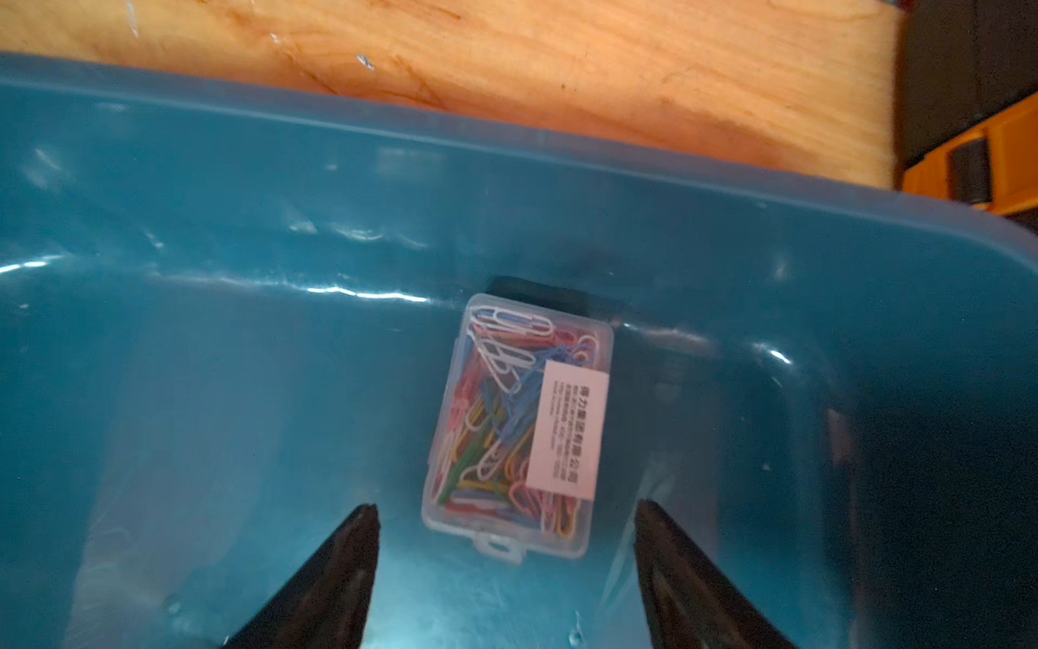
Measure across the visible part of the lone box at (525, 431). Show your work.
Actual size: about 5.1 cm
Endpoints: (439, 417), (601, 444)
Apparent size = sqrt((601 - 439)^2 + (444 - 417)^2) = 164 px
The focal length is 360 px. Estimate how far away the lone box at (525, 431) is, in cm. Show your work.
Distance = focal length * actual size / apparent size = 360 * 5.1 / 164 = 11.2 cm
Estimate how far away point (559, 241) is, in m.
0.108
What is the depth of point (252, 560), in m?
0.123
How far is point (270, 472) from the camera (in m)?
0.129
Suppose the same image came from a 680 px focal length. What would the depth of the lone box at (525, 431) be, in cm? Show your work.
Distance = focal length * actual size / apparent size = 680 * 5.1 / 164 = 21.1 cm
